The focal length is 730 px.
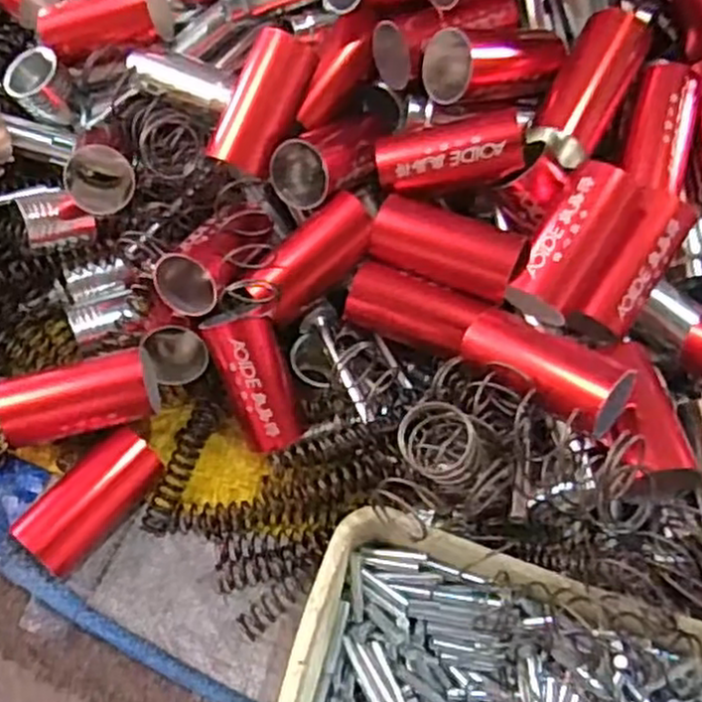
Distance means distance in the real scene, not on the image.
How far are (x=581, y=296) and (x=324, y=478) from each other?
130 mm

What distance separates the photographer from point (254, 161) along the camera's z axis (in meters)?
0.32

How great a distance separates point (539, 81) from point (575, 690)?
25.8cm

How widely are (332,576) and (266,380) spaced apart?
0.293 ft

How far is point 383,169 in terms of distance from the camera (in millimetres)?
324

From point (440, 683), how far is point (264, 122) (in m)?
0.24

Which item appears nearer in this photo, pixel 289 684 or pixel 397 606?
pixel 289 684

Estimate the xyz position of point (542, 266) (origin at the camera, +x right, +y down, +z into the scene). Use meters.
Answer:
(0.075, -0.033, 0.299)

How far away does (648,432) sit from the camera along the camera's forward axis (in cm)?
30.0

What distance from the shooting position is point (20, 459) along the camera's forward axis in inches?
12.49

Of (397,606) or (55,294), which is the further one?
(55,294)

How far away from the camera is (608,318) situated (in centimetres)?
31.2

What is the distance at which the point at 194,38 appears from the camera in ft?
1.24

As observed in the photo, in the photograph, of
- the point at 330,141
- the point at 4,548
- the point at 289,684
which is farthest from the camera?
the point at 330,141

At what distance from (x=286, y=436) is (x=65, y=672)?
13.1 cm

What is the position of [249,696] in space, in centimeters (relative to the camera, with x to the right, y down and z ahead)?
(-4.0, 13.7, 28.4)

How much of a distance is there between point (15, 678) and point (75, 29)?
307 mm

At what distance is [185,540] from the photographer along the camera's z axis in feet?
1.02

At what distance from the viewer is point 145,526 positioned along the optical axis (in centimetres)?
31.1

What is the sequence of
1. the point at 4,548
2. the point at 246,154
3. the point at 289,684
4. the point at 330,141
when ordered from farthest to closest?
the point at 330,141 > the point at 246,154 > the point at 4,548 > the point at 289,684

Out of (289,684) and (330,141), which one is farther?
(330,141)

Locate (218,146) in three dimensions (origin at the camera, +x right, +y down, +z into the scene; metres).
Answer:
(-0.058, -0.089, 0.318)

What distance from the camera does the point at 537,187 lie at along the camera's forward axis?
1.092 ft
